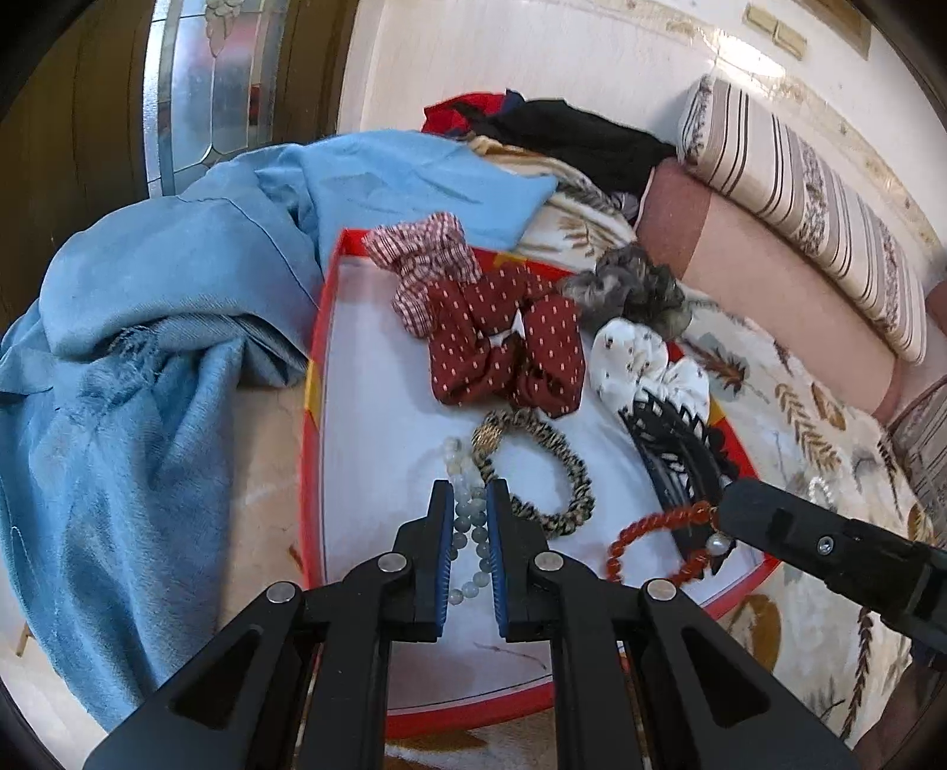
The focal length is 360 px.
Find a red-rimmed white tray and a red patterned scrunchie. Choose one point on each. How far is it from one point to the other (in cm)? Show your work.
Red-rimmed white tray: pixel (376, 429), depth ≈ 16.0 cm
Red patterned scrunchie: pixel (537, 365), depth ≈ 16.4 cm
Gap across the image ≈ 7.8 cm
Depth gap = 16.4 - 16.0 = 0.4 cm
Distance = √(gap across the image² + depth gap²) = √(7.8² + 0.4²) = 7.8 cm
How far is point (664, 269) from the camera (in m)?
0.220
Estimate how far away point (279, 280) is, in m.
0.176
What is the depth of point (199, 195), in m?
0.233
